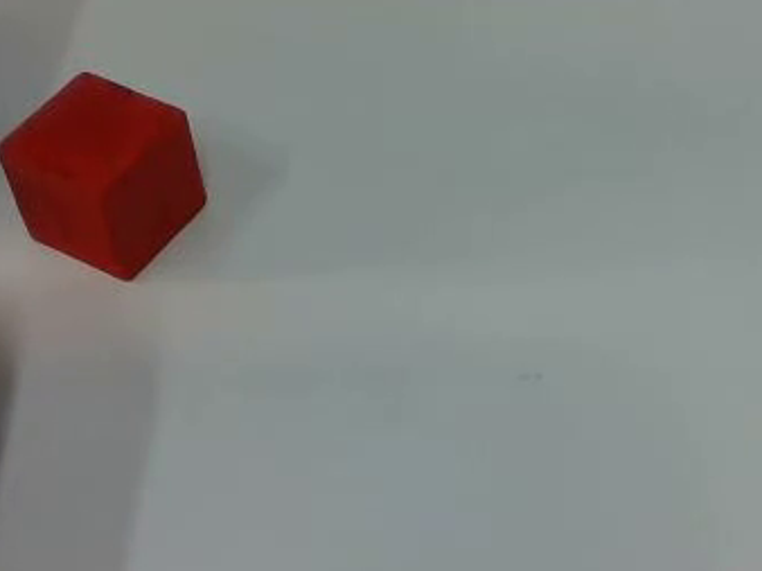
[request] Check whether the width of the red cube is under 30 millimetres. Write 1 for yes and 0 for no.
[reply] 0
[request] Quick one: depth of the red cube (mm)?
[reply] 494 millimetres.
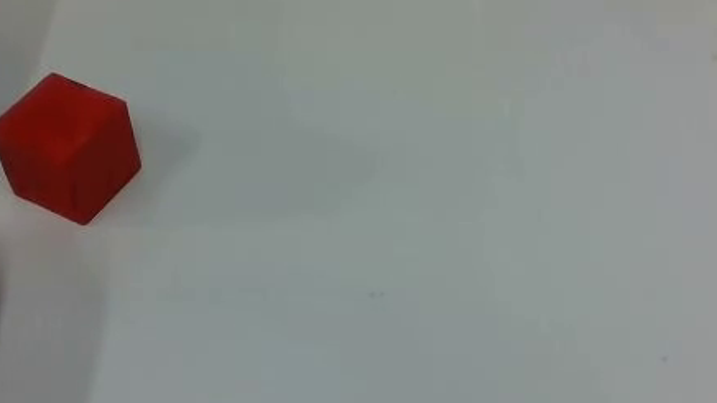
[request] Quick one: depth of the red cube (mm)?
[reply] 495 millimetres.
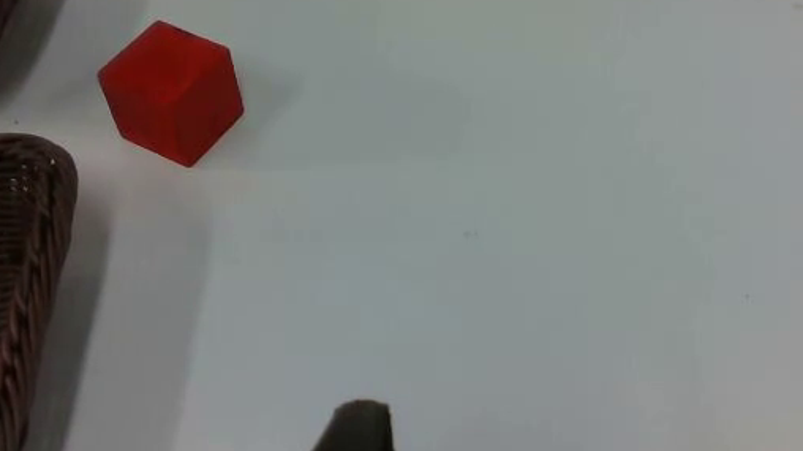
[request] Quick one: depth of the red cube (mm)?
[reply] 495 millimetres.
